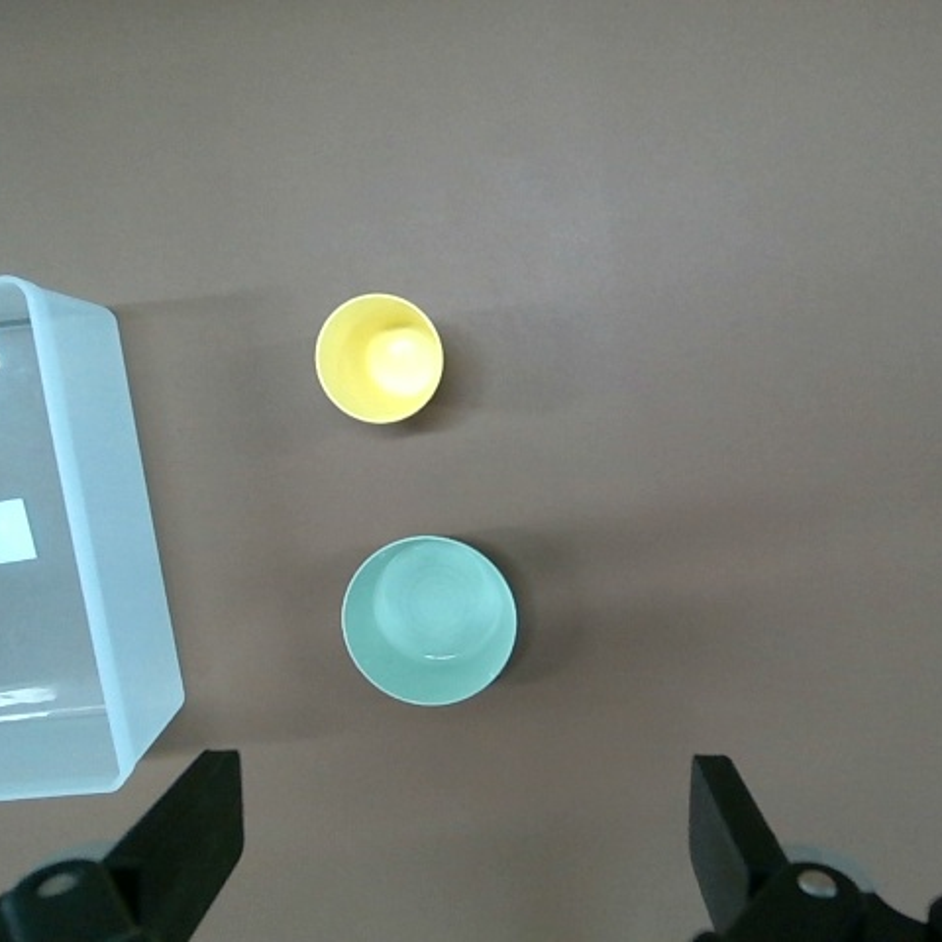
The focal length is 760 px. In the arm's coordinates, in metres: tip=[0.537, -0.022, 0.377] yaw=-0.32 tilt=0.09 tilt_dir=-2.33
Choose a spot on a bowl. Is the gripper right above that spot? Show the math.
Bowl: pixel (426, 607)
Where the gripper would land: (525, 472)
Offset right in the image ≈ -0.075 m
Offset up in the image ≈ -0.099 m
Image right, in the arm's axes = (cos(yaw), sin(yaw)) = (cos(-0.32), sin(-0.32)) = (0.949, -0.315)
Image up, in the arm's axes = (-sin(yaw), cos(yaw)) = (0.315, 0.949)
Move = offset right × image right + offset up × image up = -0.075 × (0.949, -0.315) + (-0.099) × (0.315, 0.949) = (-0.102, -0.070) m
New position = tip + move = (0.537, -0.022) + (-0.102, -0.070) = (0.435, -0.092) m
Length of the move = √((-0.102)² + (-0.070)²) = 0.124 m
Lined up (within 0.02 m)? 0.124 ≥ 0.02, so no
